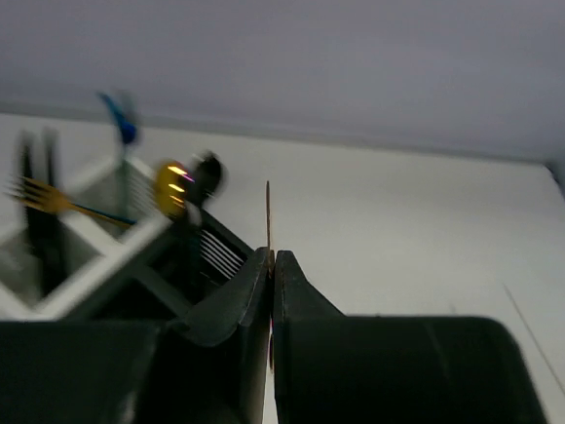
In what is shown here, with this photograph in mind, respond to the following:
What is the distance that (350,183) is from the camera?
666 millimetres

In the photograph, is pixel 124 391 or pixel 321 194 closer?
pixel 124 391

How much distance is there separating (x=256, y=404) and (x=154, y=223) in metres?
0.334

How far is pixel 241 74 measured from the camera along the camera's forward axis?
0.587 m

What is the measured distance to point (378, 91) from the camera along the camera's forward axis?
2.140ft

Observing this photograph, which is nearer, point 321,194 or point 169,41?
point 169,41

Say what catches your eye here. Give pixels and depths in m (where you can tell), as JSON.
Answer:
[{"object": "blue utensil", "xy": [124, 122]}, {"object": "black bin", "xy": [191, 258], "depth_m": 0.395}, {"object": "gold fork", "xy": [49, 198], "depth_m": 0.358}, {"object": "black spoon", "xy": [207, 173], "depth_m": 0.360}, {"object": "gold spoon", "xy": [171, 189], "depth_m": 0.356}, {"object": "white bin", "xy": [43, 258], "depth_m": 0.373}]

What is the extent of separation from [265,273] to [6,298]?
321 millimetres

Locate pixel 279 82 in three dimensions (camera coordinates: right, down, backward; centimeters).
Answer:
(-0.5, -20.7, -61.0)

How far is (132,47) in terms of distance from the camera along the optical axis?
0.526 meters

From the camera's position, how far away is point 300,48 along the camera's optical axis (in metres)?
0.556

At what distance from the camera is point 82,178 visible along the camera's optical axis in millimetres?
407

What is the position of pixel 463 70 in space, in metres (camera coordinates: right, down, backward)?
(0.304, -0.237, -0.630)

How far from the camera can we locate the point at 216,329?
71mm

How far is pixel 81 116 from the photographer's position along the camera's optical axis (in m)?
0.586

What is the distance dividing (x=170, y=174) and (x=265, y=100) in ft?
1.095

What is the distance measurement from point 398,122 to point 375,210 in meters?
0.199

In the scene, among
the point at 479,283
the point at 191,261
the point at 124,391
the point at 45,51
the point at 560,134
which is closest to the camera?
the point at 124,391
